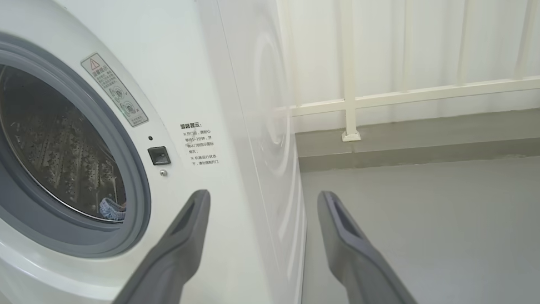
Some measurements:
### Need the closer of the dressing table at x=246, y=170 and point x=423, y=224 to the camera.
The camera can't see the dressing table from here.

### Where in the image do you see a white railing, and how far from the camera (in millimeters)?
x=400, y=94, 1118 mm

